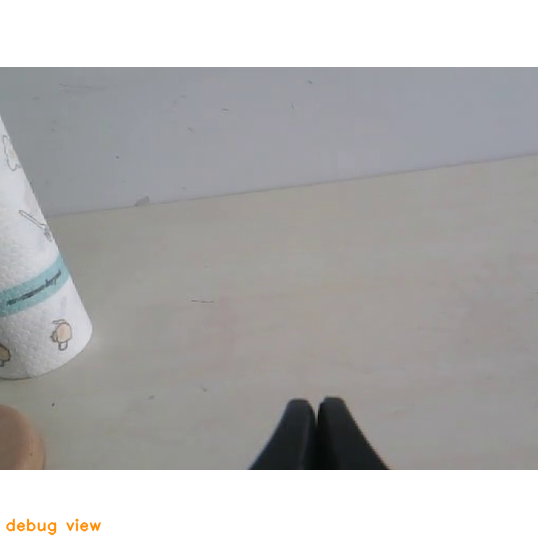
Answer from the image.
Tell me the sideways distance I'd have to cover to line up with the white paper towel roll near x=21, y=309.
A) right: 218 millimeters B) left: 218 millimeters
B
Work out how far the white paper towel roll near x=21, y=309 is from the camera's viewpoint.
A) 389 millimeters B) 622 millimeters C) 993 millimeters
A
